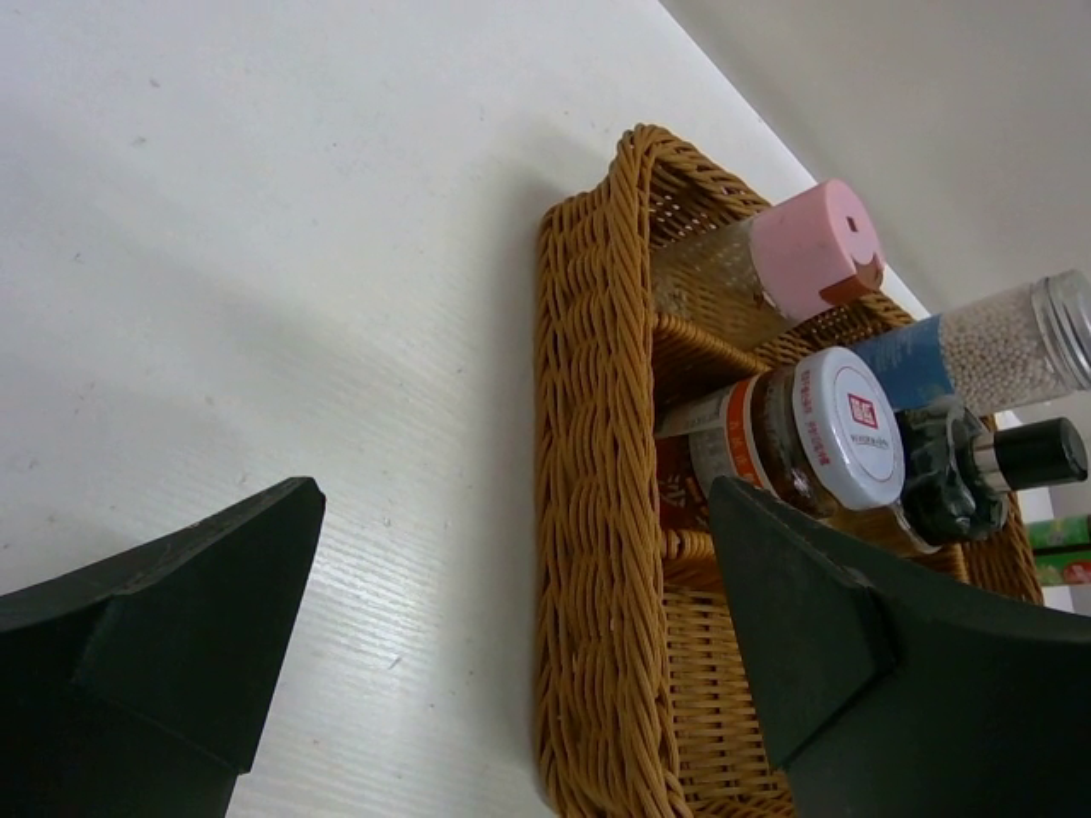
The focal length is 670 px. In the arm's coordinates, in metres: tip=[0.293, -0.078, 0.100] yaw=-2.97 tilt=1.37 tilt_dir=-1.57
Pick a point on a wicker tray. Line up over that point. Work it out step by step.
Wicker tray: at (645, 728)
Where the gripper would land: (339, 559)
Gap right in the picture ≈ 0.072 m
Gap up in the picture ≈ -0.049 m
Picture right, in the arm's axes = (cos(yaw), sin(yaw)) = (cos(-2.97), sin(-2.97)) = (-0.985, -0.171)
Picture up, in the arm's axes = (-sin(yaw), cos(yaw)) = (0.171, -0.985)
Move = gap right * picture right + gap up * picture up = 0.072 * (-0.985, -0.171) + (-0.049) * (0.171, -0.985) = (-0.079, 0.036) m
New position = tip + move = (0.293, -0.078) + (-0.079, 0.036) = (0.214, -0.042) m
Distance to move = sqrt((-0.079)^2 + 0.036^2) = 0.087 m
Lined up before the move (within 0.02 m)? 0.087 >= 0.02, so no
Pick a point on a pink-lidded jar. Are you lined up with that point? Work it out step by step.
Pink-lidded jar: at (747, 280)
Where the gripper would land: (339, 559)
Gap right in the picture ≈ 0.118 m
Gap up in the picture ≈ 0.114 m
Picture right, in the arm's axes = (cos(yaw), sin(yaw)) = (cos(-2.97), sin(-2.97)) = (-0.985, -0.171)
Picture up, in the arm's axes = (-sin(yaw), cos(yaw)) = (0.171, -0.985)
Move = gap right * picture right + gap up * picture up = 0.118 * (-0.985, -0.171) + 0.114 * (0.171, -0.985) = (-0.097, -0.132) m
New position = tip + move = (0.293, -0.078) + (-0.097, -0.132) = (0.196, -0.210) m
Distance to move = sqrt((-0.097)^2 + (-0.132)^2) = 0.164 m
Lined up (within 0.02 m)? 0.164 >= 0.02, so no
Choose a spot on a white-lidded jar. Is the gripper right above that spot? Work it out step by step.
White-lidded jar: at (1010, 350)
Where the gripper would land: (339, 559)
Gap right in the picture ≈ 0.261 m
Gap up in the picture ≈ 0.113 m
Picture right, in the arm's axes = (cos(yaw), sin(yaw)) = (cos(-2.97), sin(-2.97)) = (-0.985, -0.171)
Picture up, in the arm's axes = (-sin(yaw), cos(yaw)) = (0.171, -0.985)
Move = gap right * picture right + gap up * picture up = 0.261 * (-0.985, -0.171) + 0.113 * (0.171, -0.985) = (-0.238, -0.156) m
New position = tip + move = (0.293, -0.078) + (-0.238, -0.156) = (0.055, -0.234) m
Distance to move = sqrt((-0.238)^2 + (-0.156)^2) = 0.285 m
Lined up (within 0.02 m)? 0.285 >= 0.02, so no
